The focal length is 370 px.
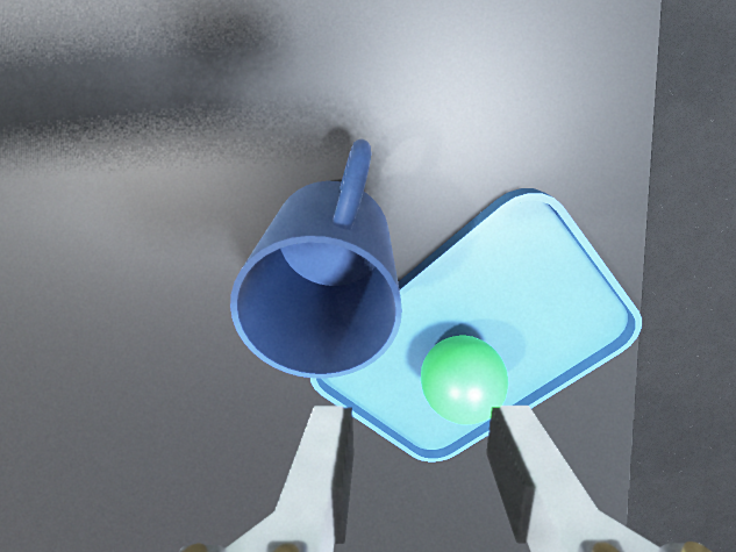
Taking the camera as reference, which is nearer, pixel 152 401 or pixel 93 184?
pixel 93 184

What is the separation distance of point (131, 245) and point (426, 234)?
0.209m

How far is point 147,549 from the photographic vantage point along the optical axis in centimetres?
45.0

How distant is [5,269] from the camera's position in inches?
10.84

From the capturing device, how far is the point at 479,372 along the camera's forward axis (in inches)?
9.94

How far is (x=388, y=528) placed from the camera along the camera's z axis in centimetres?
44.3

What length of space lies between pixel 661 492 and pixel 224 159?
2.523 m

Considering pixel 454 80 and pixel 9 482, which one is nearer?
pixel 454 80

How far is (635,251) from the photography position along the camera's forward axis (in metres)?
0.273

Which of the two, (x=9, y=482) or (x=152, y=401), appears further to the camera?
(x=9, y=482)

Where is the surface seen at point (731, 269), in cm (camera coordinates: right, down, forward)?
(125.5, -2.4, 120.0)

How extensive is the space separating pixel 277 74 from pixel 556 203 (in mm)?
195

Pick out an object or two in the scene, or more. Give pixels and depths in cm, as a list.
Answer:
- mug (322, 284): 27.9 cm
- tray (502, 301): 29.0 cm
- ball (464, 379): 25.2 cm

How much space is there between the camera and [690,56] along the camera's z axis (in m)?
0.906

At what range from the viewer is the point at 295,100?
22.4 cm

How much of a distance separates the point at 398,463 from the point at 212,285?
26.3 centimetres

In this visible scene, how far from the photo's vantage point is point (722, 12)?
0.862m

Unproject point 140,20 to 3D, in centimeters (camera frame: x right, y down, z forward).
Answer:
(-12.3, -13.9, 20.6)
